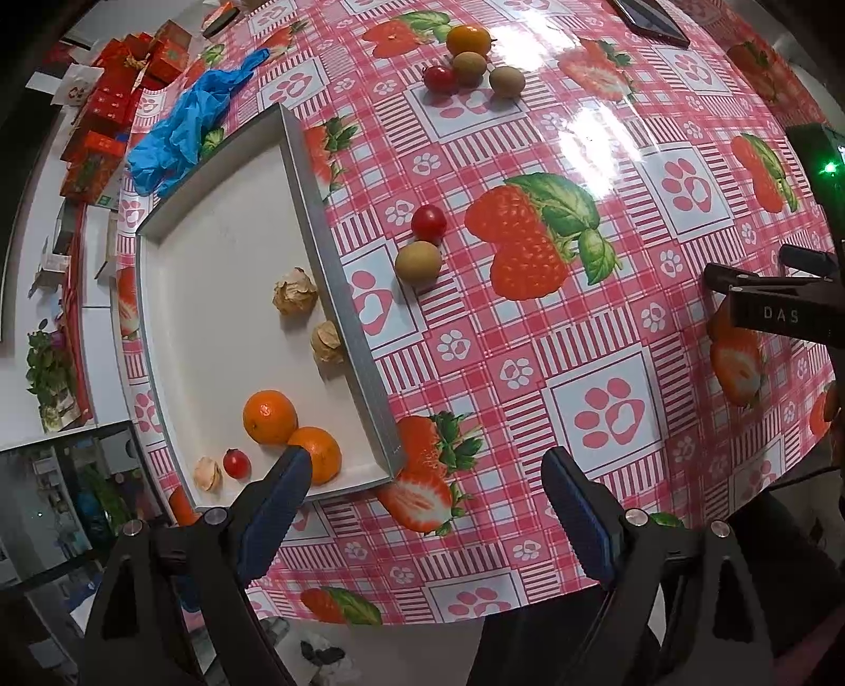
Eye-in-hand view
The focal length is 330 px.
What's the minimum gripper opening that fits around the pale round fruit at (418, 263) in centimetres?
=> 2.6
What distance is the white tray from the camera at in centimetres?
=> 22.1
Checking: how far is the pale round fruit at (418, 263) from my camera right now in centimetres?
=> 17.8
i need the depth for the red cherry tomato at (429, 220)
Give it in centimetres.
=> 17.9
